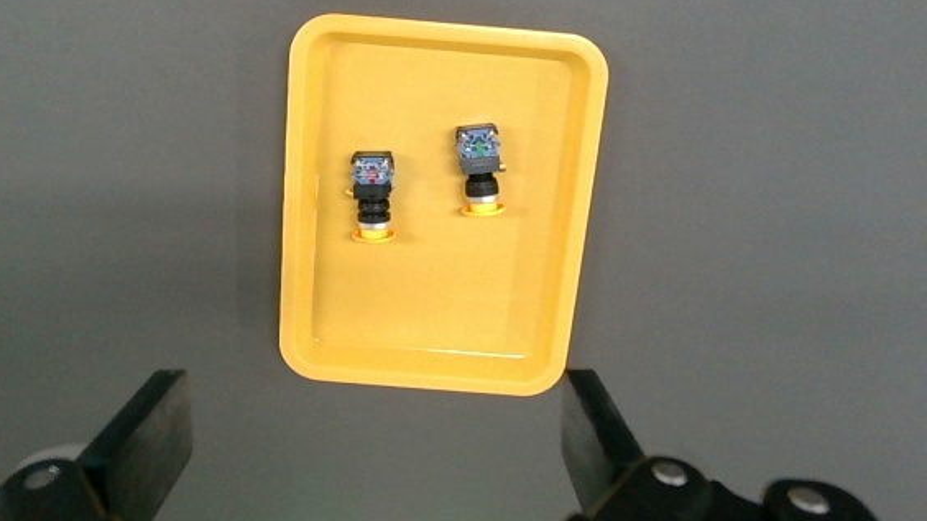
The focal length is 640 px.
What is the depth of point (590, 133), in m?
0.54
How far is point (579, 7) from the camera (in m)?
0.54
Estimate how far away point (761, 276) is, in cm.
59.1
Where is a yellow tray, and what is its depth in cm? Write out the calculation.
Position in the image: (461, 304)
Edges: (423, 386), (452, 26)
Span in the image = √((452 − 423)² + (386 − 26)²) = 361 px
True span ≈ 33.0 cm
Depth = focal length × true span ÷ span in the image = 640 × 33.0 ÷ 361 = 58.5 cm
